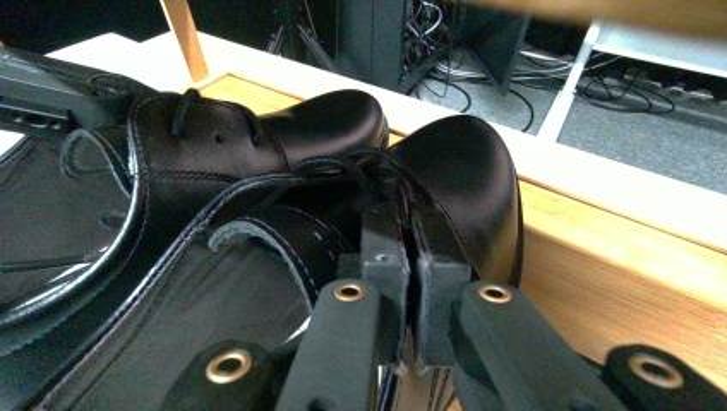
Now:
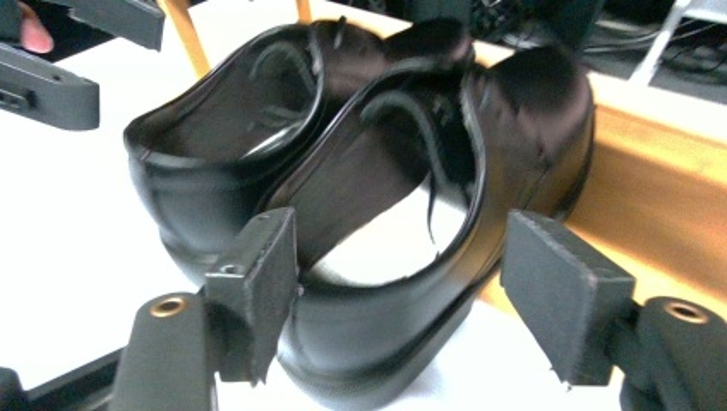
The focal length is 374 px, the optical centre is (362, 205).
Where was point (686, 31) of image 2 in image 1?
[596, 63]
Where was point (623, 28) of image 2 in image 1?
[543, 58]
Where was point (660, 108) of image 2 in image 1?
[588, 181]
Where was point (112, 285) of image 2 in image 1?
out of view
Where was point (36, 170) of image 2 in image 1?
out of view
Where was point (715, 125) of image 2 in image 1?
[643, 202]
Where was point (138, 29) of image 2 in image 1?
out of view
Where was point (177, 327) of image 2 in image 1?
on the gripper
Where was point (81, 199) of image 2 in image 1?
out of view
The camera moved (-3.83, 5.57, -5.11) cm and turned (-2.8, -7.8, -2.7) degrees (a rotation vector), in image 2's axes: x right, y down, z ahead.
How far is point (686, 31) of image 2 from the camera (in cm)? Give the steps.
Match in image 1: (596, 63)
Lens distortion: small
Without the rotation = (596, 63) rotated by (2.8, 7.8, 2.7) degrees = (688, 39)
Parallax in y = 39 − 31 = 8 px, too small to triangulate
Depth ≈ 175.9 cm
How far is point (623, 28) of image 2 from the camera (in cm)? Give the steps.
Match in image 1: (543, 58)
Lens distortion: small
Without the rotation = (543, 58) rotated by (2.8, 7.8, 2.7) degrees = (624, 34)
Parallax in y = 34 − 28 = 6 px, too small to triangulate
Depth ≈ 194.8 cm
